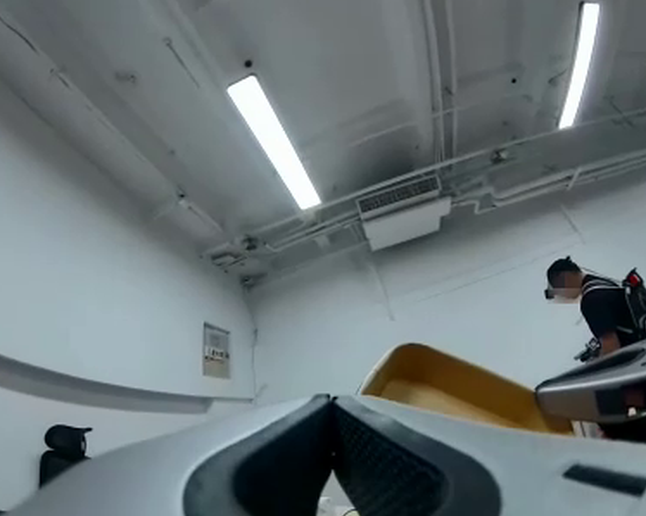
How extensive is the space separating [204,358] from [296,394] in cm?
110.6

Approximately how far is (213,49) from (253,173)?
114.7cm

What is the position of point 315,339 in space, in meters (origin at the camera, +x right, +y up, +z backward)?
(-0.097, -0.968, -2.999)

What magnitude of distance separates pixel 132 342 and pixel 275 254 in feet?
7.024

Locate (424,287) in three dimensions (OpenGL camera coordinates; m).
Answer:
(1.160, -0.332, -2.842)

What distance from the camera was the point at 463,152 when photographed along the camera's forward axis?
2800mm

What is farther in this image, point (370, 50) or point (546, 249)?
point (546, 249)

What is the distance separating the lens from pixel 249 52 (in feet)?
5.309

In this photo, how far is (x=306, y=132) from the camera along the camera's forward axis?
89.38 inches

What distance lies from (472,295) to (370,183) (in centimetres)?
171.7

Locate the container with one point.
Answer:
(463, 390)

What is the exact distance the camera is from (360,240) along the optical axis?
3.346m

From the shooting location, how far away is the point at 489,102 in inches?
89.09

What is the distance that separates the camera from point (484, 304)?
250.6cm

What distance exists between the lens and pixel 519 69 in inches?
76.03

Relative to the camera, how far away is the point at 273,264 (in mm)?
3633

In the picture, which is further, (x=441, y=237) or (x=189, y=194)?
(x=441, y=237)

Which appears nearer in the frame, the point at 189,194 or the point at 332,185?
the point at 189,194
